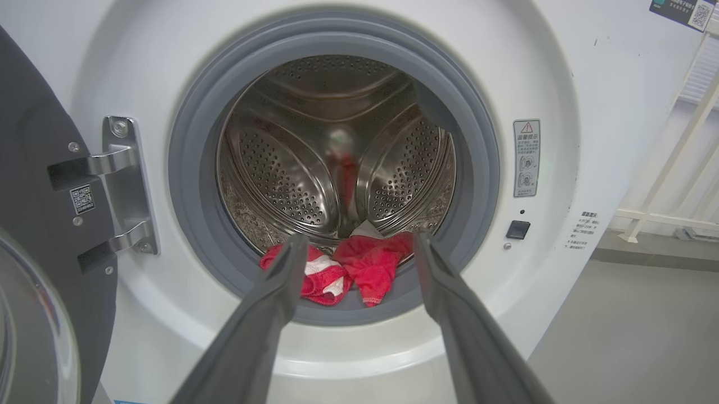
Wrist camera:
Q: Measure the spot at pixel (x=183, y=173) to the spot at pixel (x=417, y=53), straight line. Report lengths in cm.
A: 22.8 cm.
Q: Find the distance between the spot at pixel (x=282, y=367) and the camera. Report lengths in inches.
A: 13.4 in.
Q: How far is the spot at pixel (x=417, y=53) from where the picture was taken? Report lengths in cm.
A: 21.4 cm.
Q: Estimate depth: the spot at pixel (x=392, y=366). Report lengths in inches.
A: 13.9 in.
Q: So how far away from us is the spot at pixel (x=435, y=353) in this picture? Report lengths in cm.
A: 34.6 cm.
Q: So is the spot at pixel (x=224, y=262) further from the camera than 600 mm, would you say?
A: No.
